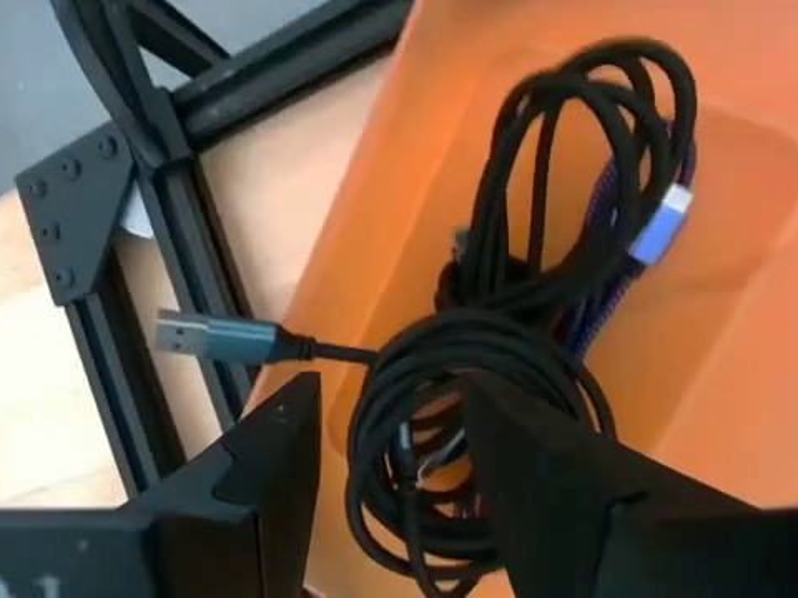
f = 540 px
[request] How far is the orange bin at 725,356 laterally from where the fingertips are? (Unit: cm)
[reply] About 11.4 centimetres to the right.
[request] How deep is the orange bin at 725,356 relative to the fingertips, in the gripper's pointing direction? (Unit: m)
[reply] About 0.061 metres along the axis.
